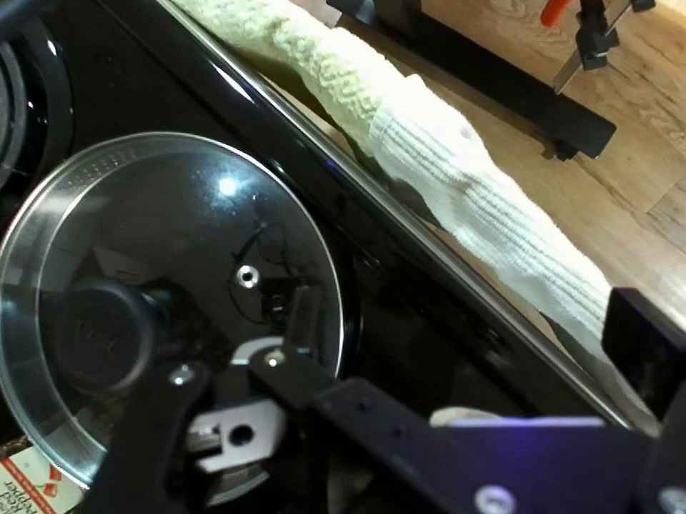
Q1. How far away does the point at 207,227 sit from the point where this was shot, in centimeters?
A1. ~28.4 centimeters

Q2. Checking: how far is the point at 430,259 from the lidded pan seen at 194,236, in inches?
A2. ~5.1 inches

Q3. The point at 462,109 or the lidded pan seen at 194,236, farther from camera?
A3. The point at 462,109

